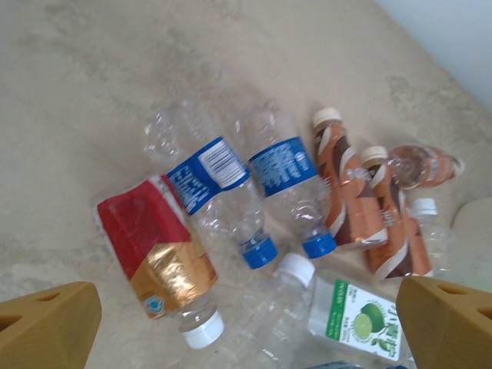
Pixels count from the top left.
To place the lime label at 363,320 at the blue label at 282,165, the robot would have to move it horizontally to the left in the image.
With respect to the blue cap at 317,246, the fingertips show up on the left side of the frame.
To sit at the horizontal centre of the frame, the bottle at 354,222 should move left.
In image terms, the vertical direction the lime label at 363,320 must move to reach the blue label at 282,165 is up.
